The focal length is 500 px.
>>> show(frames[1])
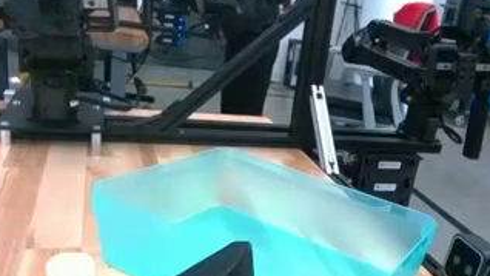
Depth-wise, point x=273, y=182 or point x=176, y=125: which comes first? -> point x=273, y=182
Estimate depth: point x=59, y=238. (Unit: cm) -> roughly 48.2 cm
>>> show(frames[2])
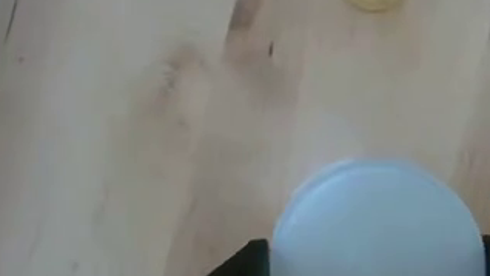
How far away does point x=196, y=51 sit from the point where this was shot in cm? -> roughly 18.7 cm
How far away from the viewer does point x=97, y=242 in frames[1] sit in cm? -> roughly 48.0 cm
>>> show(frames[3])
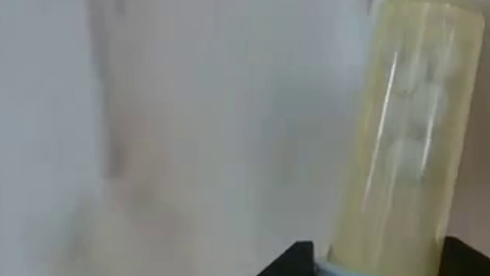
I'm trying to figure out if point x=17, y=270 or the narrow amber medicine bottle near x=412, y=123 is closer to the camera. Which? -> the narrow amber medicine bottle near x=412, y=123
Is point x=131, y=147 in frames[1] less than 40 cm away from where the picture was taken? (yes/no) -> no
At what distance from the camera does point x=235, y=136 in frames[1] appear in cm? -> roughly 80.9 cm
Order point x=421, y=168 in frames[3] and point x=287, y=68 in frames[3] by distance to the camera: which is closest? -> point x=421, y=168 in frames[3]
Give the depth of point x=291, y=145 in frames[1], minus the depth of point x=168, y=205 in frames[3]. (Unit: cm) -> 65.5 cm
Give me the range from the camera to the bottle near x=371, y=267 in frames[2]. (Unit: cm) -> roughly 9.9 cm
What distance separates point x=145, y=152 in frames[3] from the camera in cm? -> roughly 18.2 cm
